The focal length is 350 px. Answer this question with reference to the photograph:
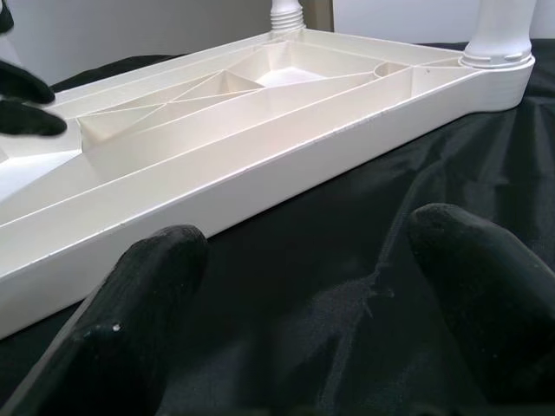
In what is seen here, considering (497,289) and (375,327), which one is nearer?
(497,289)

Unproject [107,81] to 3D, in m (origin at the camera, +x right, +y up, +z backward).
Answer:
(-0.187, 0.134, -0.386)

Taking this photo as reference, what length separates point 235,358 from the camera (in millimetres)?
145

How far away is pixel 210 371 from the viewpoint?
0.142 meters

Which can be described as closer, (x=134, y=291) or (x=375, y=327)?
(x=134, y=291)

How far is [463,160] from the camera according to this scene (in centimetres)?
23.4

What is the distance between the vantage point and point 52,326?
0.161 m

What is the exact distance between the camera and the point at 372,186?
230 millimetres

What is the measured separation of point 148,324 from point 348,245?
139mm

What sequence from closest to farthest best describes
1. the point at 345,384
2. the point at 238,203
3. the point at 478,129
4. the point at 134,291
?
1. the point at 134,291
2. the point at 345,384
3. the point at 238,203
4. the point at 478,129

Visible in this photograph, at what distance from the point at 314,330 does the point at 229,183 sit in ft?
0.275

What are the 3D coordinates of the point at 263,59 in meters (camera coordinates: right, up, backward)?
(-0.019, 0.191, -0.465)

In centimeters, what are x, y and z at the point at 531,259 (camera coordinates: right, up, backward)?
(4.9, -1.1, -6.8)

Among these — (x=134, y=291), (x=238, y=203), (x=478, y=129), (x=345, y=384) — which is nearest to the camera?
(x=134, y=291)

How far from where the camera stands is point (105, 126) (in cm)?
31.6

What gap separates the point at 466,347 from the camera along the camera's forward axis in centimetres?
7.4

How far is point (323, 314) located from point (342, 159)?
104 millimetres

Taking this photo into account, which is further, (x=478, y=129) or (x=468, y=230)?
(x=478, y=129)

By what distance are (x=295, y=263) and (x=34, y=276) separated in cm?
11.9

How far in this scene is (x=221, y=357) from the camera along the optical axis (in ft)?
0.479

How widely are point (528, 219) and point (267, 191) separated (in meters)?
0.139

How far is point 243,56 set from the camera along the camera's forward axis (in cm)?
45.8
